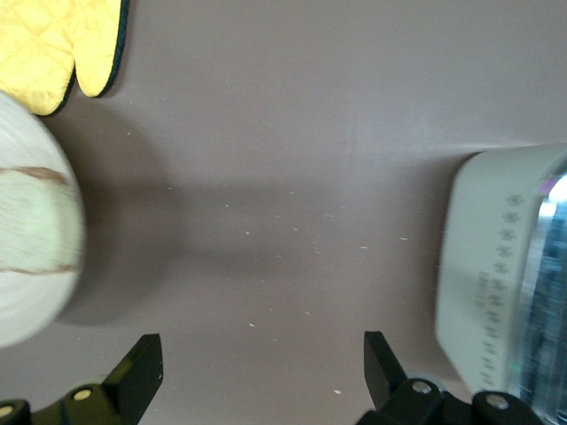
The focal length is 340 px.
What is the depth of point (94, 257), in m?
0.454
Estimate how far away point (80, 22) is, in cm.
40.1
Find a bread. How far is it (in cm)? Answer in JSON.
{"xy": [40, 208], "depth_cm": 43.3}
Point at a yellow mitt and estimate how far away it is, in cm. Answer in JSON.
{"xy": [50, 37], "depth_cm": 40.6}
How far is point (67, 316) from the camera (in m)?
0.471
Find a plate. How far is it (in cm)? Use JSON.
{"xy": [32, 298], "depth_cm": 45.0}
